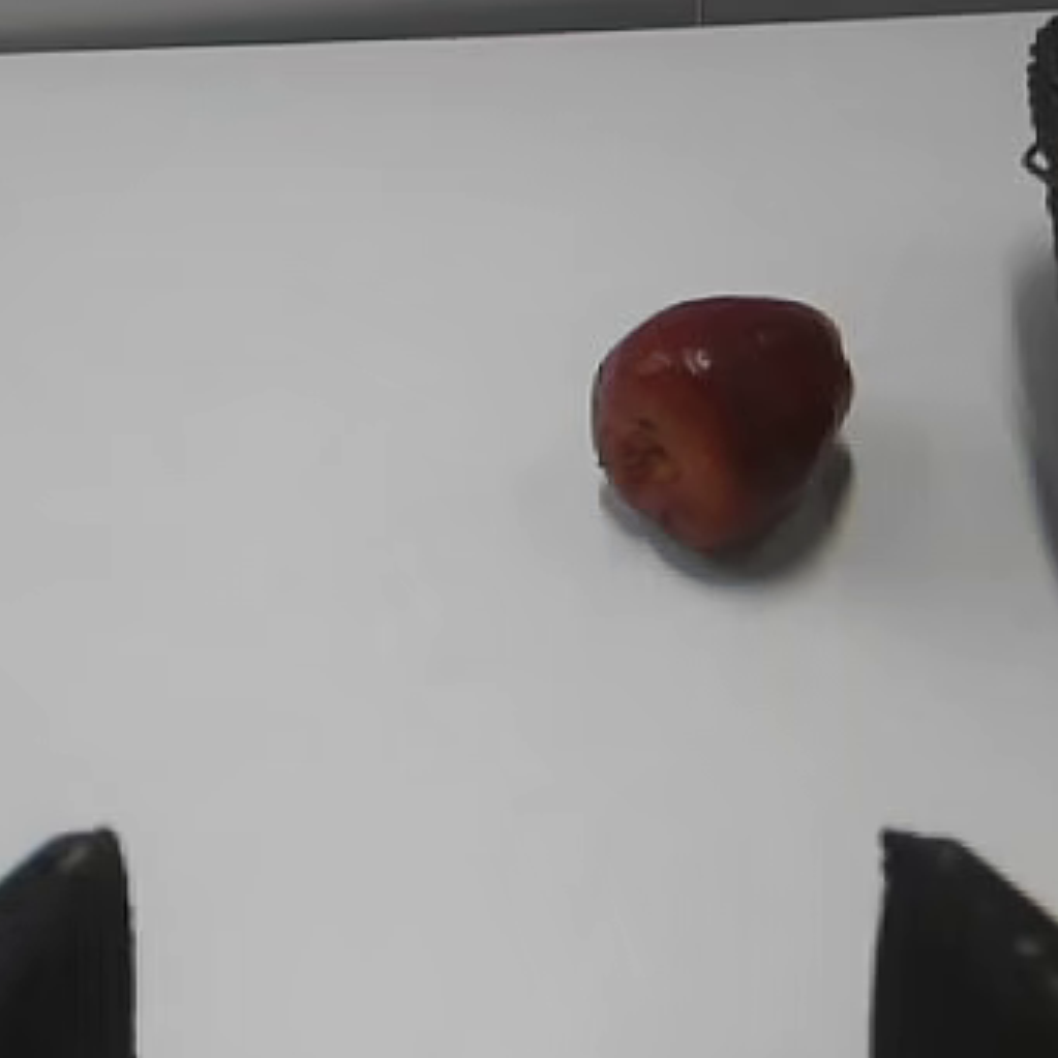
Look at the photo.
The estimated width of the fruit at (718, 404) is 7 cm.
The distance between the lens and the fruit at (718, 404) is 42 cm.
